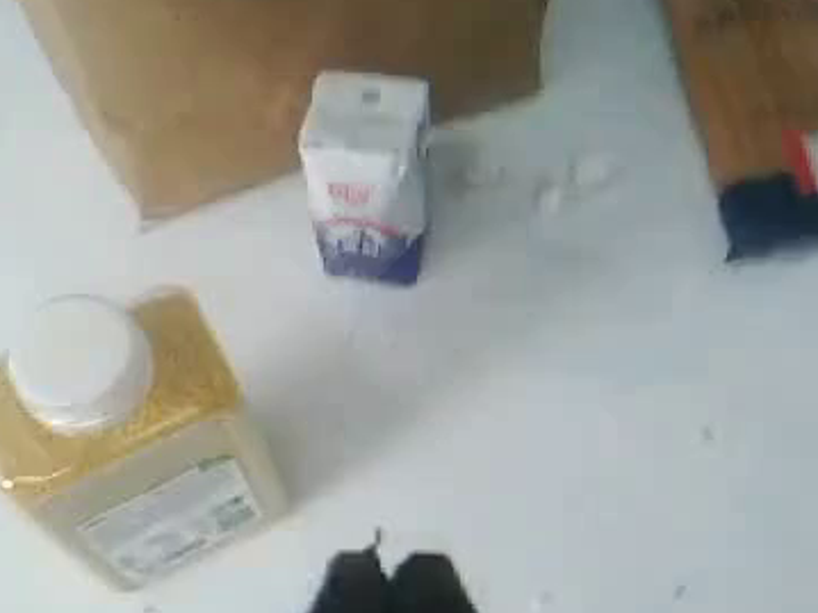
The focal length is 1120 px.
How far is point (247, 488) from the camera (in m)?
0.41
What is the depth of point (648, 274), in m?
0.52
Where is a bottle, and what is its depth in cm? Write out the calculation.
Position in the image: (119, 431)
Endpoints: (5, 490), (233, 376)
Size in pixels = sqrt((233 - 5)^2 + (490 - 376)^2) = 255 px
Actual size: about 7.8 cm
Depth = focal length * actual size / size in pixels = 1120 * 7.8 / 255 = 34.3 cm
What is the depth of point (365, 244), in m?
0.48
